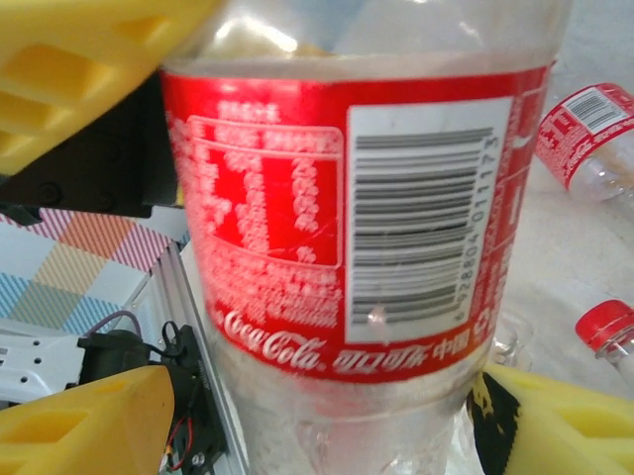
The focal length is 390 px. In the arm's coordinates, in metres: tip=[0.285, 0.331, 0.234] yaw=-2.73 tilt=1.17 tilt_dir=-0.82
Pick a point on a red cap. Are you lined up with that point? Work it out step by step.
Red cap: pixel (610, 317)
Spot straight below the gripper: (318, 385)
Error right in the image ≈ 0.060 m
Error up in the image ≈ 0.056 m
Image right, in the arm's axes = (cos(yaw), sin(yaw)) = (cos(-2.73), sin(-2.73)) = (-0.916, -0.400)
Image up, in the arm's axes = (-sin(yaw), cos(yaw)) = (0.400, -0.916)
Move = error right · image right + error up · image up = 0.060 · (-0.916, -0.400) + 0.056 · (0.400, -0.916) = (-0.033, -0.075) m
Goal = tip + move = (0.285, 0.331) + (-0.033, -0.075) = (0.252, 0.256) m
Distance to move = √((-0.033)² + (-0.075)²) = 0.082 m
Lined up (within 0.02 m)? 0.082 ≥ 0.02, so no
